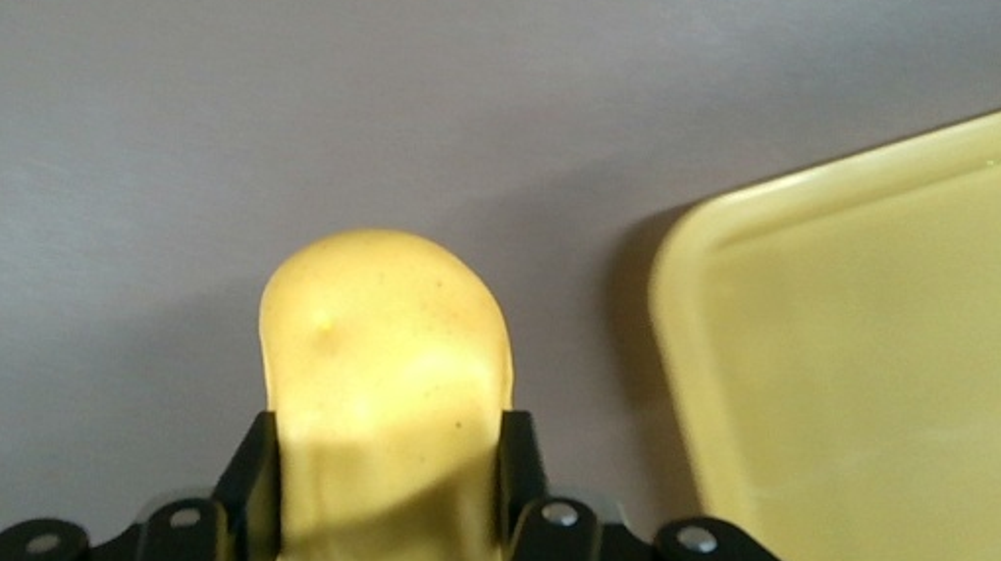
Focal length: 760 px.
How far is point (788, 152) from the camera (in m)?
0.296
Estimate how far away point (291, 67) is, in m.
0.288
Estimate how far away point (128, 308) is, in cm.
28.8
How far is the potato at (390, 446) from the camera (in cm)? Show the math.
Real size: about 4.2 cm
Opposite edges: (276, 442), (496, 450)
Size in pixels = sqrt((496 - 276)^2 + (450 - 442)^2) = 220 px
Distance from the camera = focal length * real size / size in pixels = 760 * 4.2 / 220 = 14.5 cm
